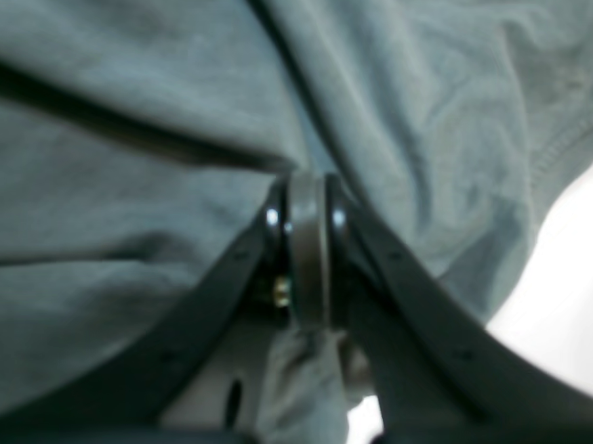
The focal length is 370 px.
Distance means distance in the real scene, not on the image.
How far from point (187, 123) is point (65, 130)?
1.62 inches

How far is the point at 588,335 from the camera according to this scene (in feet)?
0.626

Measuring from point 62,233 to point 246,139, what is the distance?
0.069m

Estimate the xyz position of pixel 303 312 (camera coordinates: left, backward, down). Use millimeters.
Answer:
(-2, -95, 23)

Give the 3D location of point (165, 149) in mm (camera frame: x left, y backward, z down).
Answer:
(46, -135, -25)

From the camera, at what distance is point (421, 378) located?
6.1 centimetres

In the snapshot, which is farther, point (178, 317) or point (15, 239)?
point (15, 239)

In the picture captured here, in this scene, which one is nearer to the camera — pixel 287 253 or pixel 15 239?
pixel 287 253

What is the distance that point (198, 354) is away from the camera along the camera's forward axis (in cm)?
5.8

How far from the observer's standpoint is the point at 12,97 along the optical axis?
0.419ft

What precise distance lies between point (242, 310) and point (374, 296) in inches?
1.10

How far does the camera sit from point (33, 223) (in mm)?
129

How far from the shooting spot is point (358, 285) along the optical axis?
0.087 m

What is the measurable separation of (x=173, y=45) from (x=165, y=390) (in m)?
0.120

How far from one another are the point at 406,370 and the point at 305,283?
0.033 metres

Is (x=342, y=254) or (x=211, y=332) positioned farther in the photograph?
(x=342, y=254)

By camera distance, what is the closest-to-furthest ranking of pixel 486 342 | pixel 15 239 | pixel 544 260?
1. pixel 486 342
2. pixel 15 239
3. pixel 544 260

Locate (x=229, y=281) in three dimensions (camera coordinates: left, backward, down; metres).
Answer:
(0.014, -0.077, 0.012)

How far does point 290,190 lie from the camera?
0.319 feet

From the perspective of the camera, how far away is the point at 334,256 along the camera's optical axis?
0.092m

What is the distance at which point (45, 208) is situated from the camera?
130mm

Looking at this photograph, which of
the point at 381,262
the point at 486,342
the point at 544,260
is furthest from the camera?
the point at 544,260

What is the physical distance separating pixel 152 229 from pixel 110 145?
3.3 cm
